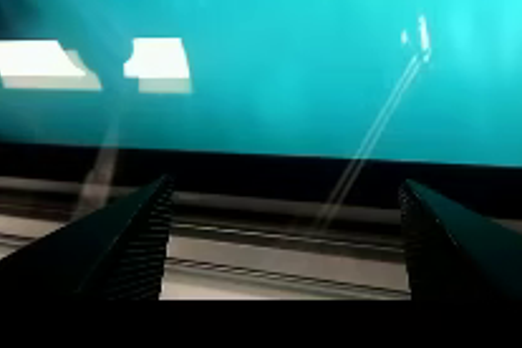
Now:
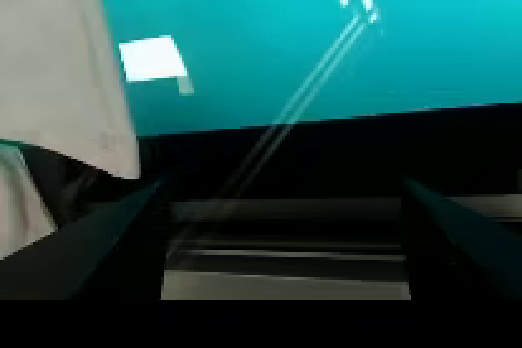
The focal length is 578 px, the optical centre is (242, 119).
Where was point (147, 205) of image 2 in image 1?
on the gripper
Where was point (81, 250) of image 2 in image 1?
on the gripper
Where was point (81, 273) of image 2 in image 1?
on the gripper
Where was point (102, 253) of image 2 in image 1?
on the gripper
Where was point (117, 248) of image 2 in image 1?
on the gripper
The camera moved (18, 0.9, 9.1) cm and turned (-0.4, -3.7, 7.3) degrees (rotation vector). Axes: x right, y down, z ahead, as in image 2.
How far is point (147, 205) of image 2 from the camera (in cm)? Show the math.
Same point in image 1: it moves with the camera, so can't triangulate
Estimated depth ≈ 14.3 cm
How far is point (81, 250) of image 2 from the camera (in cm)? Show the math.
Same point in image 1: it moves with the camera, so can't triangulate
Estimated depth ≈ 11.3 cm
